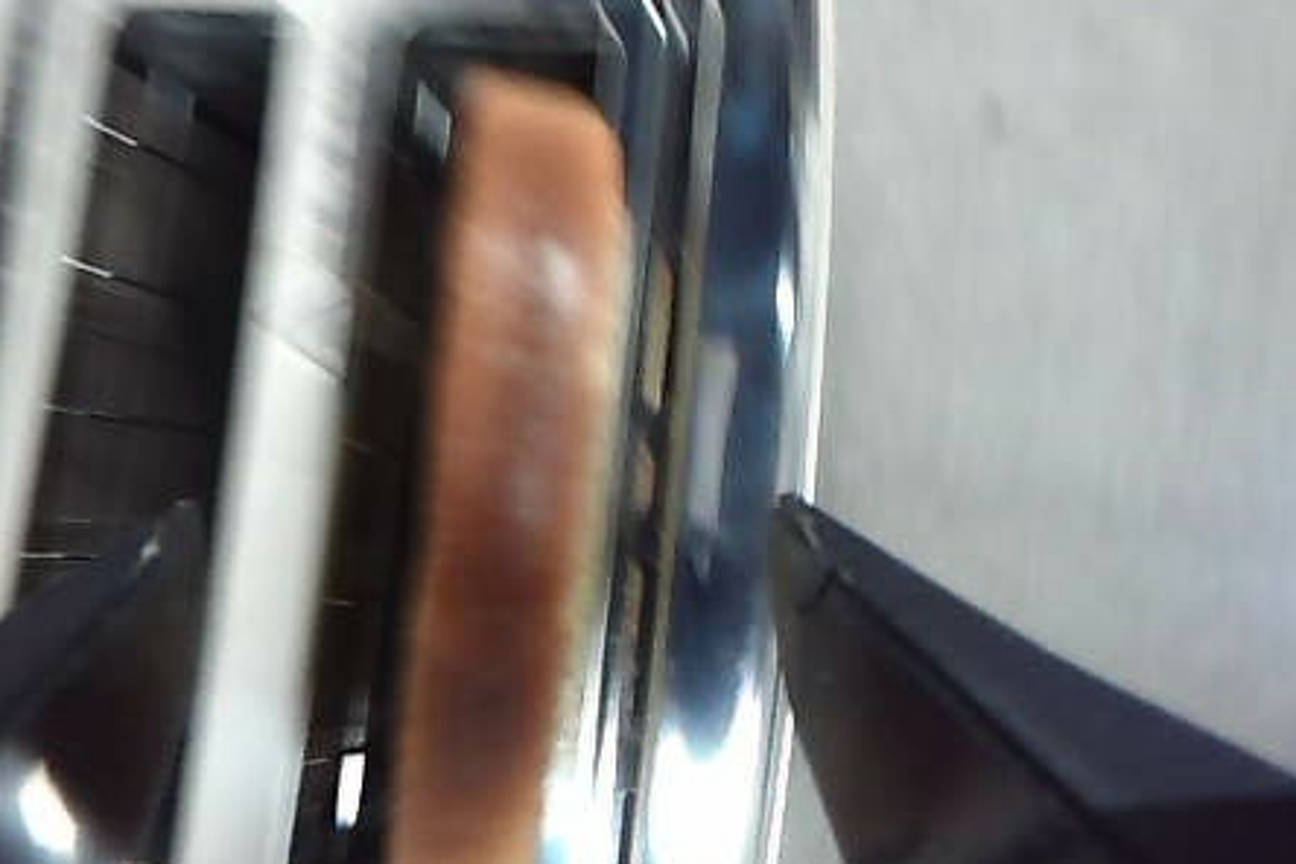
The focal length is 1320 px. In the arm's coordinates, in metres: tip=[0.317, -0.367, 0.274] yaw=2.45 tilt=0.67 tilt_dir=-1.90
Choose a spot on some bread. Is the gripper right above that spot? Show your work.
Bread: at (509, 450)
Going straight down, the gripper lands at: (609, 571)
Gap right in the image ~ -0.013 m
Gap up in the image ~ 0.018 m
Image right, in the arm's axes = (cos(yaw), sin(yaw)) = (cos(2.45), sin(2.45)) = (-0.770, 0.638)
Image up, in the arm's axes = (-sin(yaw), cos(yaw)) = (-0.638, -0.770)
Move = gap right * image right + gap up * image up = -0.013 * (-0.770, 0.638) + 0.018 * (-0.638, -0.770) = (-0.001, -0.022) m
Target = tip + move = (0.317, -0.367) + (-0.001, -0.022) = (0.316, -0.389) m
Distance to move = sqrt((-0.001)**2 + (-0.022)**2) = 0.022 m
Lined up (within 0.02 m)? 0.022 >= 0.02, so no
